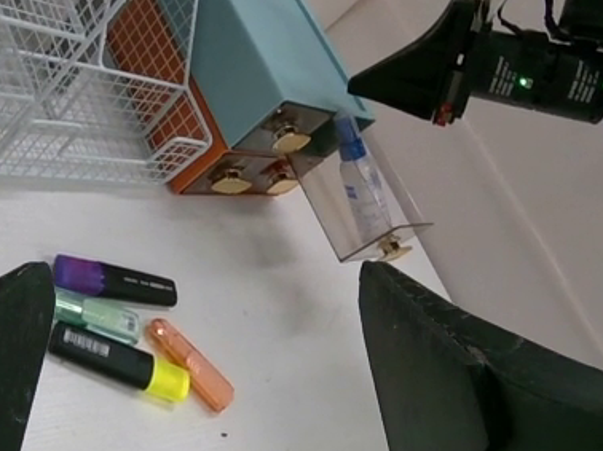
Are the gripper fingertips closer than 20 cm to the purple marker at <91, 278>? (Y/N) N
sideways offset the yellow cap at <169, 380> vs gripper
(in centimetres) 3.3 cm left.
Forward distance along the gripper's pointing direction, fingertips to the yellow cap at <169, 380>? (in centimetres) Still 10.0 cm.
